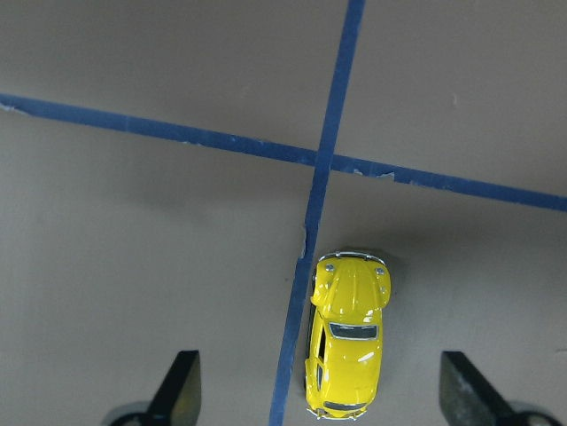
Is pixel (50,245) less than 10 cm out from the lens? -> no
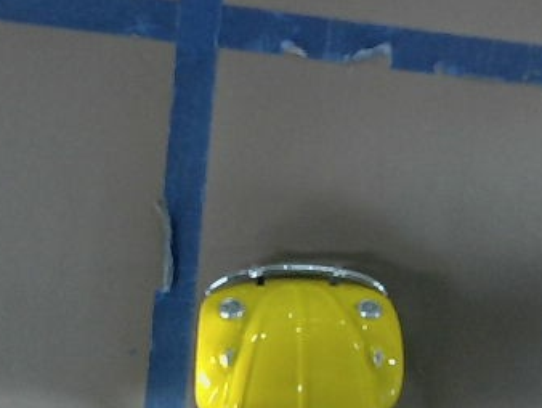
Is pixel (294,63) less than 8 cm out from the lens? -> no
